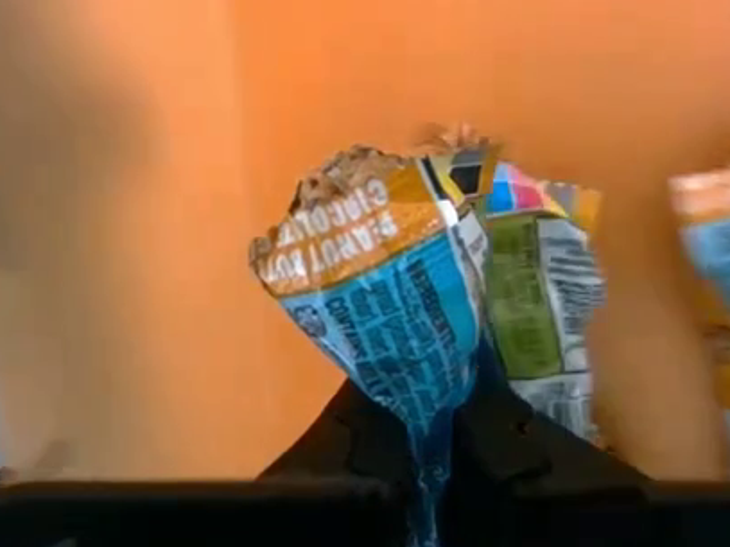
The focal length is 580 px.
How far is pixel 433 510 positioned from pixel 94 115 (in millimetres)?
129

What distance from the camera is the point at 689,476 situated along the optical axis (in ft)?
0.386

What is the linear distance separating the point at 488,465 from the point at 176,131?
11.4 centimetres

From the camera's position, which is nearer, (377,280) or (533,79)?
(377,280)

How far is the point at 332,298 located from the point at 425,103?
6.1 cm

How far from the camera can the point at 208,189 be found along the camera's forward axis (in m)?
0.143

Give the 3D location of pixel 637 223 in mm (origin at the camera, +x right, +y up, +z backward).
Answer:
(52, 10, -111)

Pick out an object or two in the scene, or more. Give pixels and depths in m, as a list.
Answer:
- blue bar (377, 303): 0.075 m
- orange bin floor (135, 151): 0.148 m

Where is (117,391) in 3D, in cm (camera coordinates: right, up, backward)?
(-7.3, -3.5, -17.0)

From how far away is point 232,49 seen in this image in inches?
5.17

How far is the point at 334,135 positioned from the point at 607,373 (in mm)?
76

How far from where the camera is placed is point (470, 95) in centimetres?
11.5

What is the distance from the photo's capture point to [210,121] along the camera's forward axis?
138 millimetres

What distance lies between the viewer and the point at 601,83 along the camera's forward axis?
107 millimetres

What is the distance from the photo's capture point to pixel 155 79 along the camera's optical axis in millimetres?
141

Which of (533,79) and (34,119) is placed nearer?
(533,79)

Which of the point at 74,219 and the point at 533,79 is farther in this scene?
the point at 74,219

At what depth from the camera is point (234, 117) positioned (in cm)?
13.5
